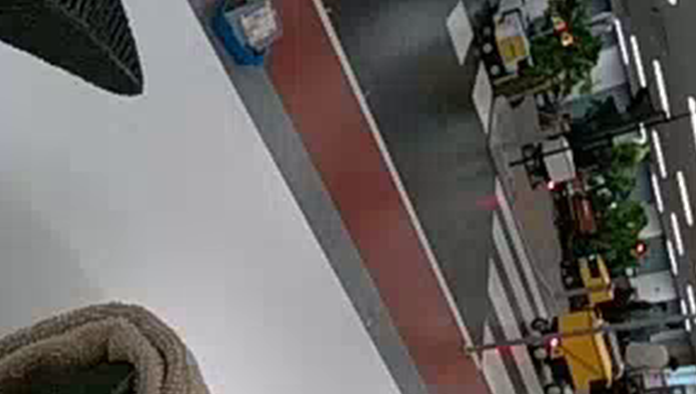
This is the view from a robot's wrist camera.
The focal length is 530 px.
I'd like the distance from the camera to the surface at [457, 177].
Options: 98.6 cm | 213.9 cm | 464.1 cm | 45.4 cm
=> 464.1 cm
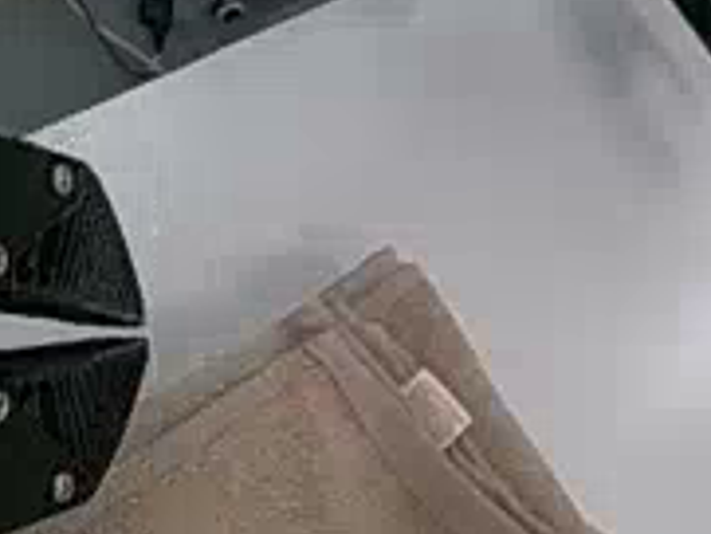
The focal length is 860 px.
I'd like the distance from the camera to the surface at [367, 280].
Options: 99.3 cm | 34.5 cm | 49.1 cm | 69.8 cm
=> 34.5 cm
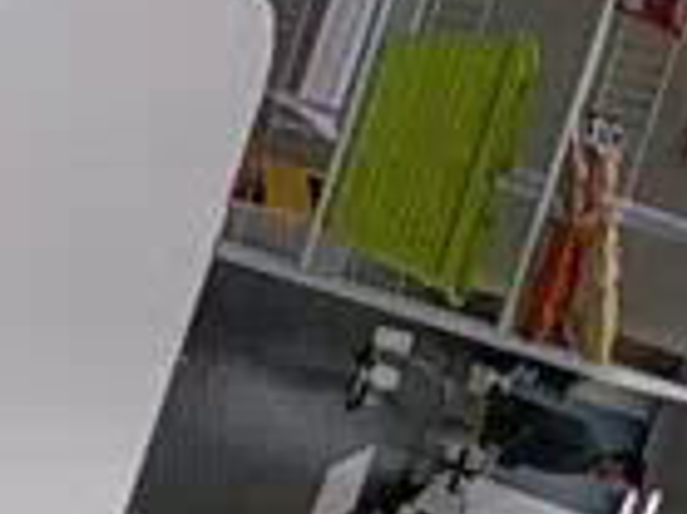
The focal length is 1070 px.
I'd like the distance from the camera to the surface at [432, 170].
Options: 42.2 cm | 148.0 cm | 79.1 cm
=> 148.0 cm
